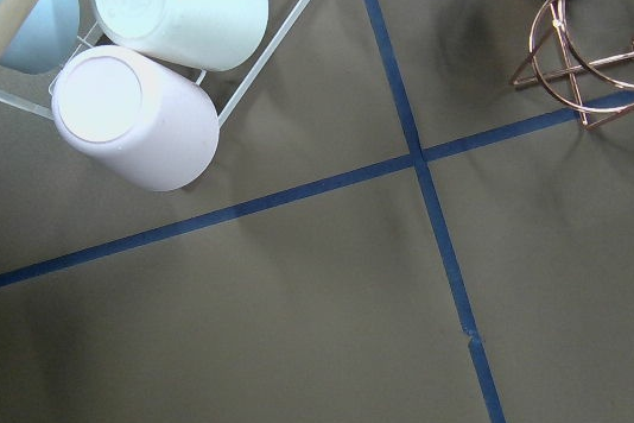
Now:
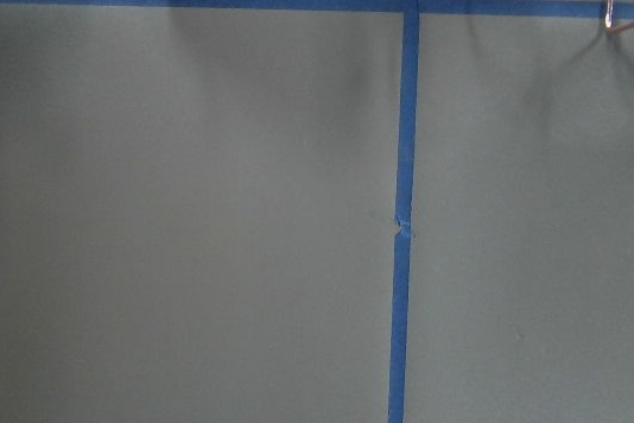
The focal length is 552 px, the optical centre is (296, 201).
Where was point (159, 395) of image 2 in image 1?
out of view
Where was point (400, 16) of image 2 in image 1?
[412, 169]
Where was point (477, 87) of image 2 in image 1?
[494, 204]
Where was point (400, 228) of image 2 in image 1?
[470, 337]
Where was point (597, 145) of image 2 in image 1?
[615, 219]
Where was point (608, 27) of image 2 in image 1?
[586, 124]
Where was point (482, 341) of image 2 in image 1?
[577, 417]
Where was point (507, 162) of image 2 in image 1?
[541, 256]
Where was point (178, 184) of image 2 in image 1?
[280, 350]
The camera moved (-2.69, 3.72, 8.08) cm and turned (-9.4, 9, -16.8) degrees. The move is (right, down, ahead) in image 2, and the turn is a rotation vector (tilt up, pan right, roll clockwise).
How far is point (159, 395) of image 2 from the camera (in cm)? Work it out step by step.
Match in image 1: out of view, so can't triangulate
Estimated depth: about 35.3 cm
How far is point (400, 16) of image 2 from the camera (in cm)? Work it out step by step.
Match in image 1: (412, 169)
Lens distortion: small
Corrected for the turn = (412, 169) rotated by (9.4, -9, 16.8) degrees = (343, 102)
Disparity in y = 102 - 16 = 86 px
Pixels from centre = 102 - 201 = -99 px
Depth = (focal length * move down - pixels from centre * move ahead) / disparity = (552 * 3.72 - (-99) * 8.08) / 86 = (2053.44 - (-799.92)) / 86 = 2853.36 / 86 = 33.2 cm
